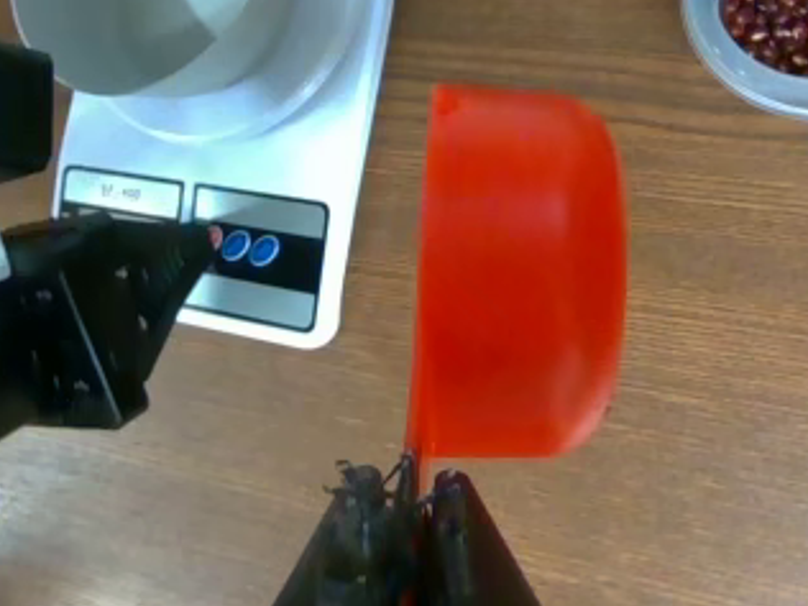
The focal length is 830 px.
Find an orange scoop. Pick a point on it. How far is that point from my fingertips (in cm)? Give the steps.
Where the fingertips would meet: pixel (417, 511), depth ≈ 9.5 cm
Orange scoop: pixel (520, 285), depth ≈ 9.4 cm
Forward = object depth − fingertip depth = 9.4 − 9.5 = -0.1 cm
Right of the fingertips ≈ 1.2 cm
Down from the fingertips ≈ -2.6 cm
Distance = √(forward² + right² + down²) = √((-0.1)² + 1.2² + (-2.6)²) = 2.9 cm
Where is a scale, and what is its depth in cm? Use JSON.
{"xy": [236, 157], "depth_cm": 36.7}
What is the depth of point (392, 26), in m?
0.378
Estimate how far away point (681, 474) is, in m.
0.311
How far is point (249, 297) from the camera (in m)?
0.362
